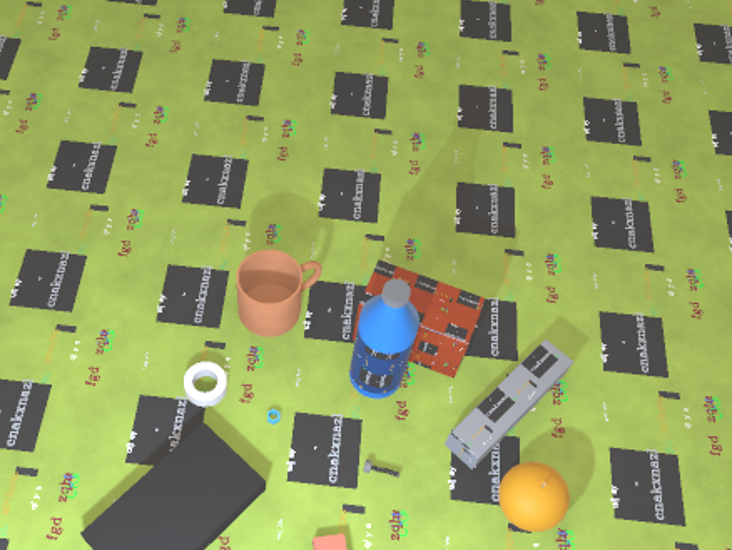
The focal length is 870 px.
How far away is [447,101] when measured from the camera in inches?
55.29

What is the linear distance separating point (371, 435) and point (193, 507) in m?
0.242

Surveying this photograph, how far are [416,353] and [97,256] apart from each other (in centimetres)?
46.2

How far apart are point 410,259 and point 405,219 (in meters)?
0.070

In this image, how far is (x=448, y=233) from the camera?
1266mm

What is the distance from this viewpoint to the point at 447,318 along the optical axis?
1.076m

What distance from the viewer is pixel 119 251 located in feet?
3.921

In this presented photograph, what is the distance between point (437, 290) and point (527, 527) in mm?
303

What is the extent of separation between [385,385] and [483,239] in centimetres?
30.0

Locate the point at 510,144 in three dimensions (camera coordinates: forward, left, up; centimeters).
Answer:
(136.8, -22.2, 20.0)

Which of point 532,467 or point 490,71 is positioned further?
point 490,71

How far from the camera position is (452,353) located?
1.092 metres

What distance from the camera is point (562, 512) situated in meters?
1.000

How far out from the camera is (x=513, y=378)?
1106mm

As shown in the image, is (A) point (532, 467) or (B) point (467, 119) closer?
(A) point (532, 467)

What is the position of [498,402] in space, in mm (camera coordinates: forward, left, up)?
(1086, -165, -158)

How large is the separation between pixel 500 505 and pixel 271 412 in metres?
0.300

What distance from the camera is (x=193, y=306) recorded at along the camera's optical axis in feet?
3.805

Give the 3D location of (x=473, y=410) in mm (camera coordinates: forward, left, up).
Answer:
(1077, -133, -167)

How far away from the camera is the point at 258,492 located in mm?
1013
